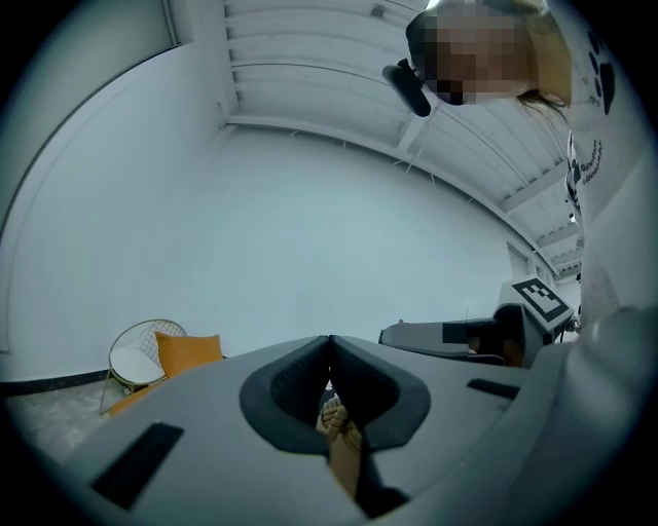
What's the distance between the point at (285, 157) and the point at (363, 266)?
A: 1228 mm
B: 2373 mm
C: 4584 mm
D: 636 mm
A
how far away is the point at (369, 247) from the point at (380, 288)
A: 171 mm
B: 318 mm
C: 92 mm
B
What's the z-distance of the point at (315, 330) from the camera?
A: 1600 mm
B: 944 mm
B
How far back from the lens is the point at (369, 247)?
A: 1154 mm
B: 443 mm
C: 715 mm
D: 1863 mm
A
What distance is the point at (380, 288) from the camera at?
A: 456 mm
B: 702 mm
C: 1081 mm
C
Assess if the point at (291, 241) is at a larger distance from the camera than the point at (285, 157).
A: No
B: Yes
A
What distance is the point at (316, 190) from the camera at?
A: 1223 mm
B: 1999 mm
A
